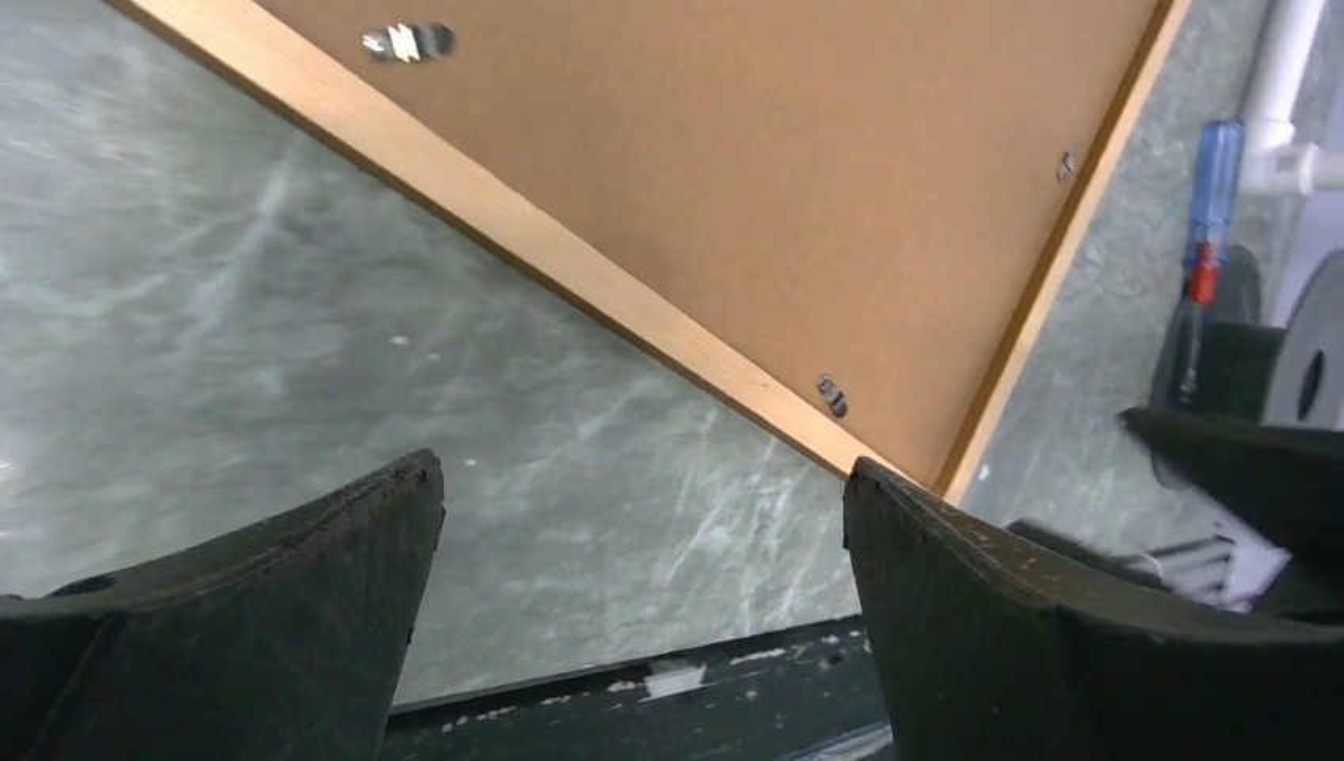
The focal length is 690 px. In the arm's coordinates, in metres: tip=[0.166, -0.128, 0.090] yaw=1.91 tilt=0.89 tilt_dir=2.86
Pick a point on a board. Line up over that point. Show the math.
Board: pixel (763, 170)
Spot straight below the gripper: (499, 396)
Offset right in the picture ~ 0.100 m
Offset up in the picture ~ 0.074 m
Picture right, in the arm's axes = (cos(yaw), sin(yaw)) = (cos(1.91), sin(1.91)) = (-0.333, 0.943)
Picture up, in the arm's axes = (-sin(yaw), cos(yaw)) = (-0.943, -0.333)
Move = offset right * picture right + offset up * picture up = 0.100 * (-0.333, 0.943) + 0.074 * (-0.943, -0.333) = (-0.103, 0.070) m
New position = tip + move = (0.166, -0.128) + (-0.103, 0.070) = (0.063, -0.058) m
Length of the move = sqrt((-0.103)**2 + 0.070**2) = 0.125 m
Lined up to begin with (within 0.02 m)? 0.125 >= 0.02, so no
